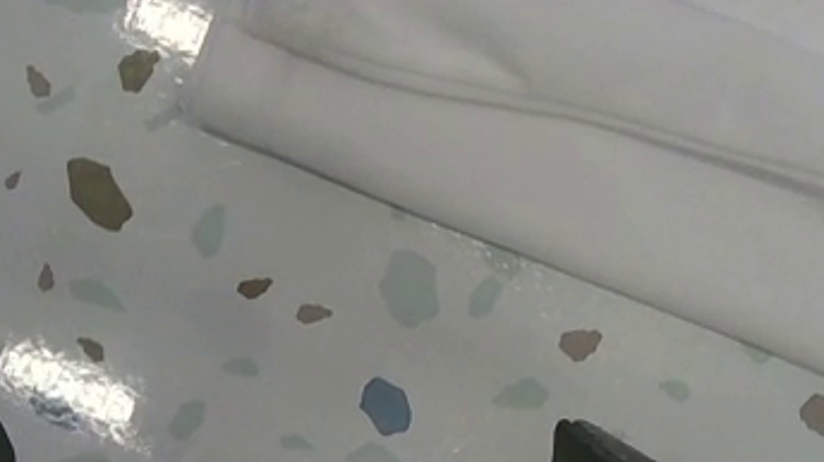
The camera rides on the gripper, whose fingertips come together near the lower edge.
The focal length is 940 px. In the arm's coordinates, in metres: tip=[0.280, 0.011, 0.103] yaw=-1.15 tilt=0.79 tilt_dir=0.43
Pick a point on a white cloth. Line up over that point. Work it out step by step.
White cloth: at (439, 99)
Spot straight below the gripper: (297, 362)
Error right in the image: about 0.036 m
Error up in the image: about 0.067 m
Image right, in the arm's axes = (cos(yaw), sin(yaw)) = (cos(-1.15), sin(-1.15)) = (0.408, -0.913)
Image up, in the arm's axes = (-sin(yaw), cos(yaw)) = (0.913, 0.408)
Move = error right * image right + error up * image up = 0.036 * (0.408, -0.913) + 0.067 * (0.913, 0.408) = (0.076, -0.006) m
New position = tip + move = (0.280, 0.011) + (0.076, -0.006) = (0.356, 0.005) m
Length of the move = sqrt(0.076^2 + (-0.006)^2) = 0.076 m
Lined up already (within 0.02 m)? 0.076 >= 0.02, so no
